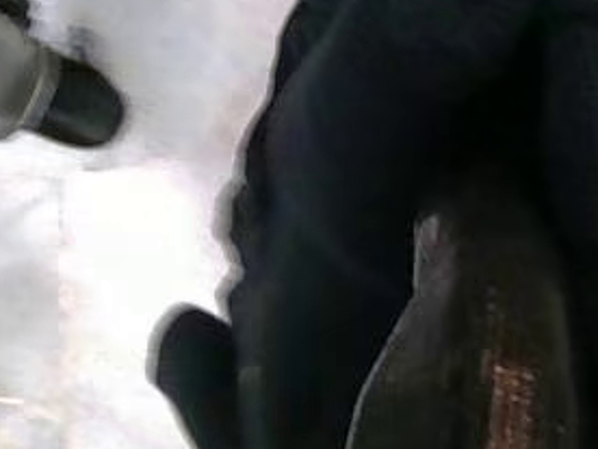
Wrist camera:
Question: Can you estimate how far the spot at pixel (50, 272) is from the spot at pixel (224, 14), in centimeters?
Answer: 25.2 cm

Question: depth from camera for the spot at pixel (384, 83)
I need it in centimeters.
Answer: 8.2 cm

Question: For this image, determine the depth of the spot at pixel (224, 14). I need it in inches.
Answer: 28.9 in

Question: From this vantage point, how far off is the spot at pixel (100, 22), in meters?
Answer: 0.712 m

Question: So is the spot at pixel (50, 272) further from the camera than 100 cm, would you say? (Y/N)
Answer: N

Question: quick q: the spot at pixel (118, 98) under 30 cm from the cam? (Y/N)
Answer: N

